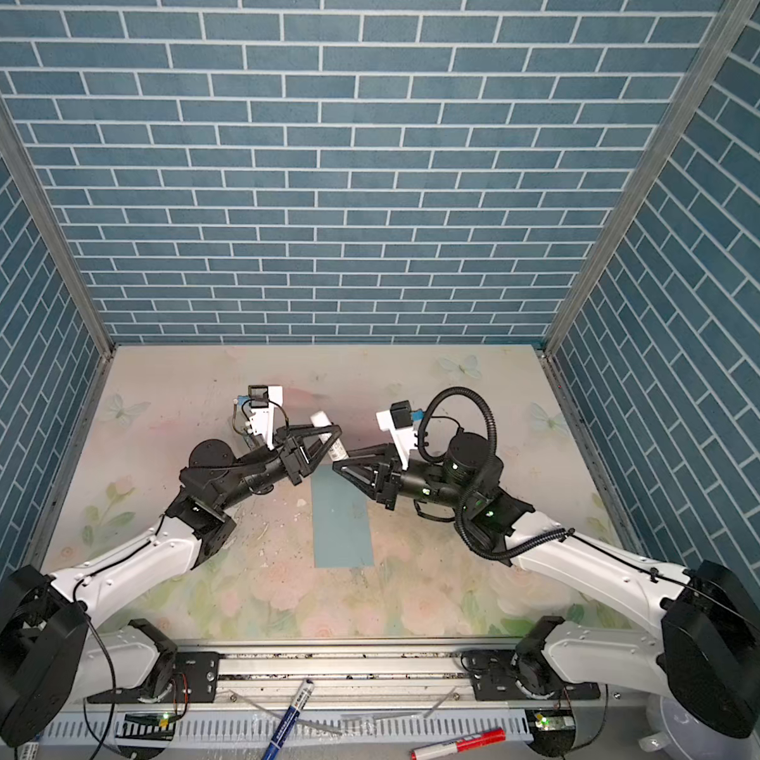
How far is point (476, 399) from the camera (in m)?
0.545
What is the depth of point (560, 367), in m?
1.259
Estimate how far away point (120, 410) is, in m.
1.111
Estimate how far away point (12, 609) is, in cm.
42.9
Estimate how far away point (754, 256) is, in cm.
69.6
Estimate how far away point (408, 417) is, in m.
0.658
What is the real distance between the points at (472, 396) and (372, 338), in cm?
73.5
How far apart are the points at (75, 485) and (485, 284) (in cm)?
103.6
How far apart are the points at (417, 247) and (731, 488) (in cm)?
71.4
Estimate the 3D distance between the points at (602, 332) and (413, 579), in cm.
71.2
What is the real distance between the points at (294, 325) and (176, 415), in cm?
38.3
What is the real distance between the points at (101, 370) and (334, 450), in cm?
82.4
